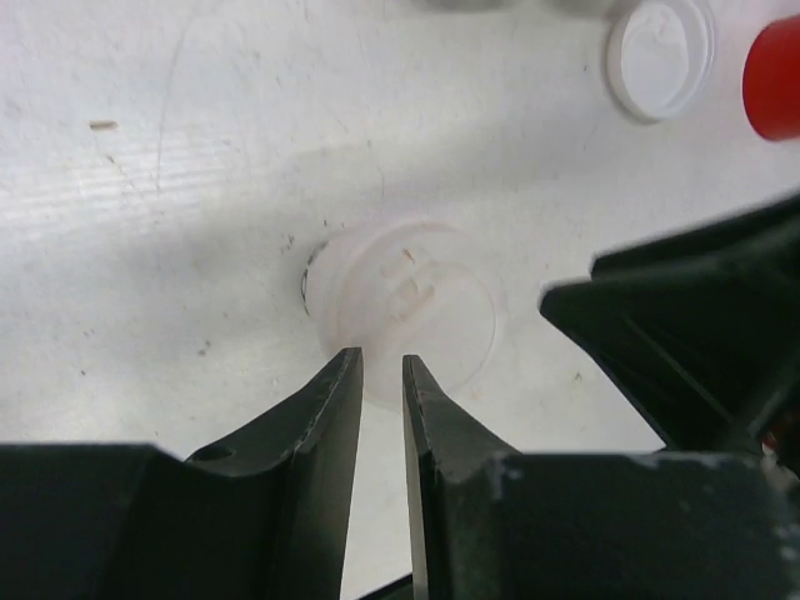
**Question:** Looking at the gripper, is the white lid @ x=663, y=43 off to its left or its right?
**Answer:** right

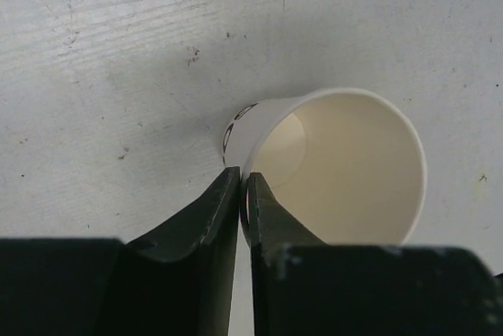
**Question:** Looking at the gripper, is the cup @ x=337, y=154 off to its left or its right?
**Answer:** right

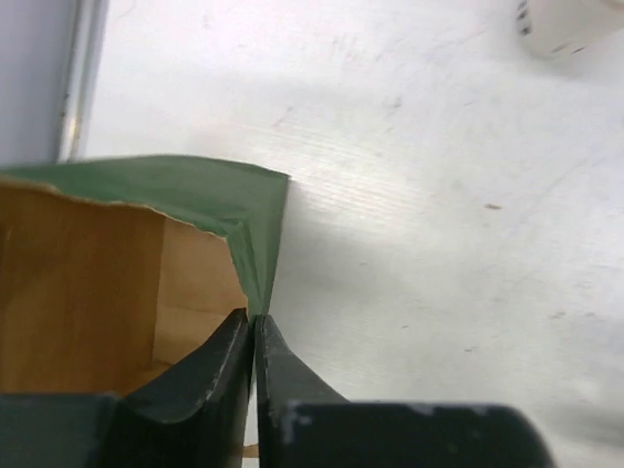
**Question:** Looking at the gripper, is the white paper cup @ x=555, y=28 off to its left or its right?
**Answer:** right

